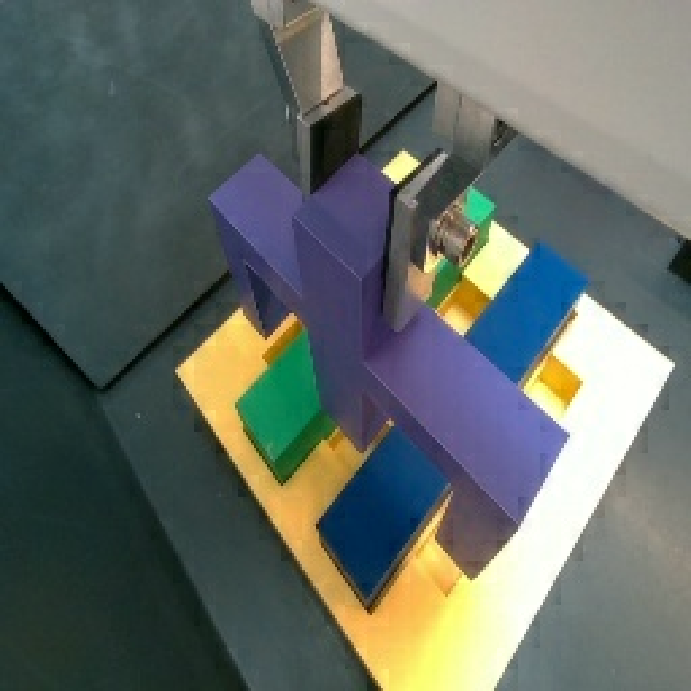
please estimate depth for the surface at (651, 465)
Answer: 29.2 centimetres
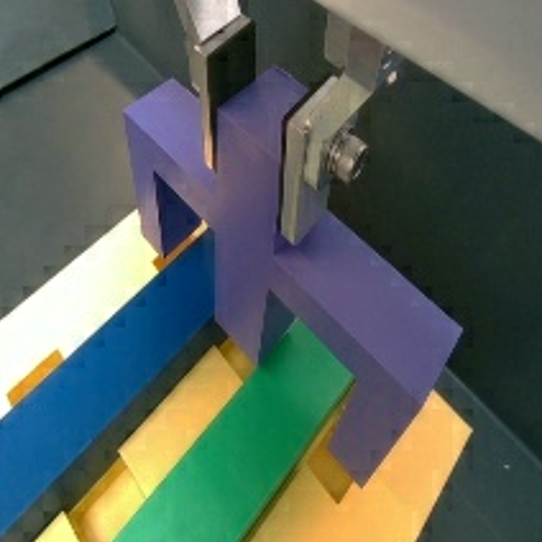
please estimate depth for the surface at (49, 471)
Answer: 17.3 centimetres
